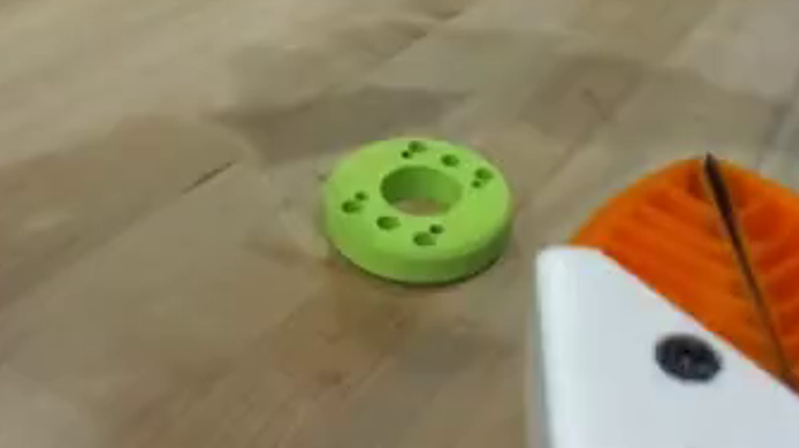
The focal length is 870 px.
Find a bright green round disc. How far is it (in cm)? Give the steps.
Pixel: (416, 191)
Endpoints: (325, 212), (509, 212)
Size in pixels = 509 - 325 = 184 px
Physical size ≈ 8.4 cm
Distance = focal length * physical size / size in pixels = 870 * 8.4 / 184 = 39.7 cm
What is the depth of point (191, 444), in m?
0.310
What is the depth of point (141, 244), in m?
0.386
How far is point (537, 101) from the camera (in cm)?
52.3
